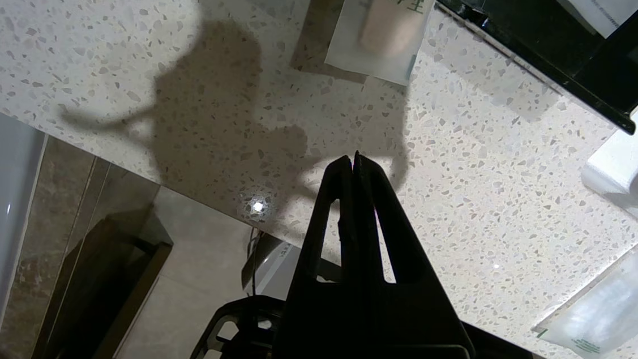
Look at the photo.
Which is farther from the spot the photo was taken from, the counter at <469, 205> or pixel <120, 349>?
pixel <120, 349>
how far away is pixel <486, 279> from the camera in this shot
257 millimeters
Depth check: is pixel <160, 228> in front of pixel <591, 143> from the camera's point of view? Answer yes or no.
no
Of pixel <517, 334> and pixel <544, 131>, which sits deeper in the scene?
pixel <517, 334>
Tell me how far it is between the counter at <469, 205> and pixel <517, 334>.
131 millimeters
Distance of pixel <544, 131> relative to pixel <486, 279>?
110 millimeters
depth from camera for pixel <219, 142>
209 millimeters
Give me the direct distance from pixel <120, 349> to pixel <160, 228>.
367 millimeters
